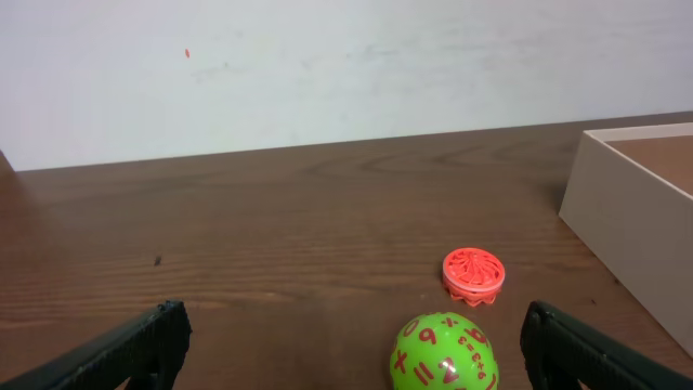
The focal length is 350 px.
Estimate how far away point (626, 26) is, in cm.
52.8
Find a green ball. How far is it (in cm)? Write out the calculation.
Pixel: (444, 352)
Opposite edges: (393, 350), (492, 350)
Apparent span = 492 - 393 = 99 px
Real span ≈ 5.8 cm
Depth = focal length × real span / apparent span = 350 × 5.8 / 99 = 20.5 cm
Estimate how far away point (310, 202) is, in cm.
46.0
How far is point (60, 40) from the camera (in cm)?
49.9
